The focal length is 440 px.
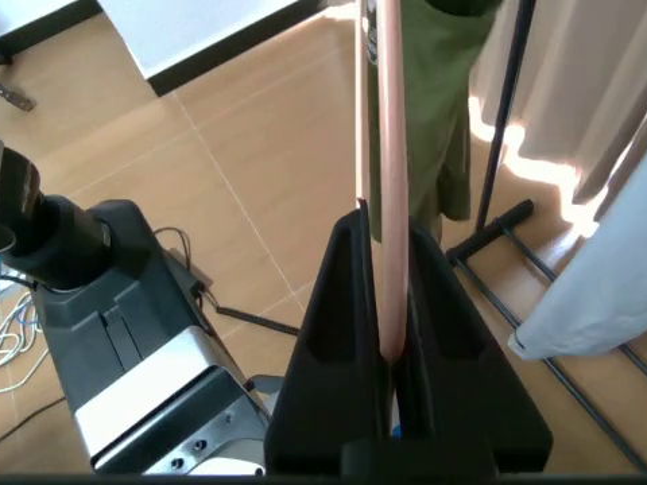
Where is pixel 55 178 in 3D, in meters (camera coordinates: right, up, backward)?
(-1.098, 0.264, -1.857)

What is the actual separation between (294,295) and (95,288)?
876 mm

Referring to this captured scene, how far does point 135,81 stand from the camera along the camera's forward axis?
6.634 ft

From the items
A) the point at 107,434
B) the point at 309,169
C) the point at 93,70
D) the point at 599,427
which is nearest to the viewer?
the point at 107,434

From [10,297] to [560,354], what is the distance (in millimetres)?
1747

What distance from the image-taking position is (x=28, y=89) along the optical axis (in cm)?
220.6

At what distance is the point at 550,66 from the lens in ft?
2.93

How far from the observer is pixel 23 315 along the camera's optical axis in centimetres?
154.3

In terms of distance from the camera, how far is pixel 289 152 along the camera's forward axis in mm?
1595

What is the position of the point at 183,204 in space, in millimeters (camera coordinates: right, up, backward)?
(-504, 140, -1623)

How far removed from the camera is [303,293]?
133.1 cm

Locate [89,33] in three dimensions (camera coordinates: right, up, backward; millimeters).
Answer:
(-1193, 1072, -2296)

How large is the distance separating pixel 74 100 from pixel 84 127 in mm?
211

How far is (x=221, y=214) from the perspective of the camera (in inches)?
61.23

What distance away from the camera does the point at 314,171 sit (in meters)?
1.53

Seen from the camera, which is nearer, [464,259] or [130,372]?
[130,372]

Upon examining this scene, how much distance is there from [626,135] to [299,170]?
3.218ft

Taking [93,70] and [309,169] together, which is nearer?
[309,169]

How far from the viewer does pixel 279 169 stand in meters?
1.57

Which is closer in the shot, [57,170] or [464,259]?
[464,259]

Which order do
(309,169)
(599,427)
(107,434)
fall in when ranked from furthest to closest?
1. (309,169)
2. (599,427)
3. (107,434)

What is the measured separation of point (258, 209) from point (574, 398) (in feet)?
3.52

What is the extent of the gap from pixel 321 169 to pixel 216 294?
1.782 feet
